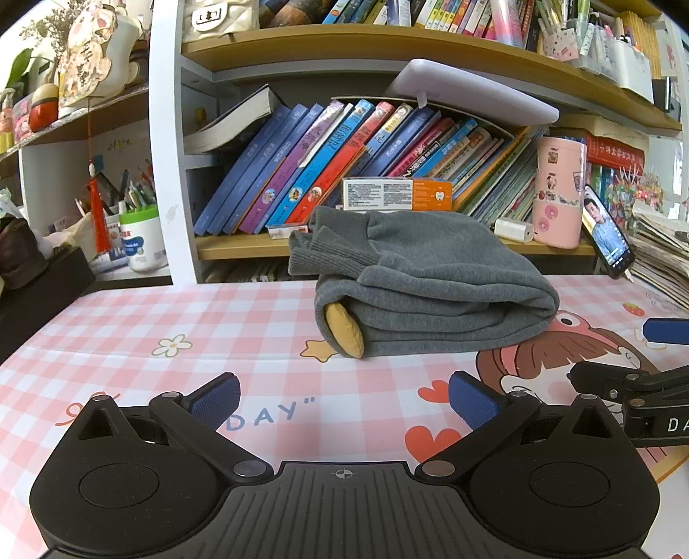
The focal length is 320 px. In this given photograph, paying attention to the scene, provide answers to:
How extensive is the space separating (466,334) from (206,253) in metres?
0.331

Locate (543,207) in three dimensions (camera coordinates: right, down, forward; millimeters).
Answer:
(287, -130, 390)

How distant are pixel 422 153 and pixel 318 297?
0.301 meters

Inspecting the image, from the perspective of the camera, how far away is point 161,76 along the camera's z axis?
0.905 ft

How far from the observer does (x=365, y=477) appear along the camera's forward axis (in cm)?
5.8

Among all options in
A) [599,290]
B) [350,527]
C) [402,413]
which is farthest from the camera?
[599,290]

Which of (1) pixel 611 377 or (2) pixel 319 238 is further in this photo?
(2) pixel 319 238

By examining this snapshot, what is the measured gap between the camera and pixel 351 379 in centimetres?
22.5

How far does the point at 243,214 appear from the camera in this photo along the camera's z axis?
443 mm

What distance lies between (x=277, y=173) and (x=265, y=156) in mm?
32

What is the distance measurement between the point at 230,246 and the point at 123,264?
0.790ft

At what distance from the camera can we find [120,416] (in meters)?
0.069

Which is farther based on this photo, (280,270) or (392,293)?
(280,270)

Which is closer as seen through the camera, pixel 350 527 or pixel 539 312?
pixel 350 527

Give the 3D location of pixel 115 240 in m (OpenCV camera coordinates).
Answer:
(-0.397, -0.097, 0.447)

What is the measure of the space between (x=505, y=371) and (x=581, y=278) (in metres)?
0.299

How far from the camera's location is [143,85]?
12.97 inches

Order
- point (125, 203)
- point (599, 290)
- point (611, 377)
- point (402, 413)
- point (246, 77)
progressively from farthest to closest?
point (125, 203), point (246, 77), point (599, 290), point (402, 413), point (611, 377)

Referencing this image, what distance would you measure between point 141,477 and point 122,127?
805mm

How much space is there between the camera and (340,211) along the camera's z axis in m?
0.277

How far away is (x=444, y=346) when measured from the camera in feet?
0.811

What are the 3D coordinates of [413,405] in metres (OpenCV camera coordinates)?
(0.044, 0.071, 0.198)

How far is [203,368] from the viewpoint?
23.5 cm
